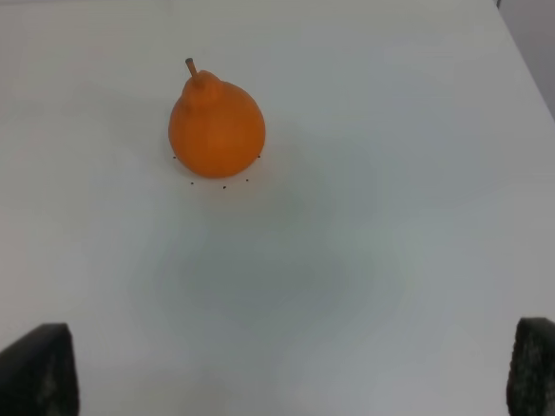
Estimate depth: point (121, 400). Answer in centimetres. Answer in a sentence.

The depth at point (121, 400) is 35.0 cm.

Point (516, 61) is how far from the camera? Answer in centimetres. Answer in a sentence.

Along the camera's viewing axis, point (516, 61) is 57.4 cm out.

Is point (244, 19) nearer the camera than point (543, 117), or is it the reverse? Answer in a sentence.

Looking at point (244, 19) and point (543, 117), what sits nearer the lens is point (543, 117).

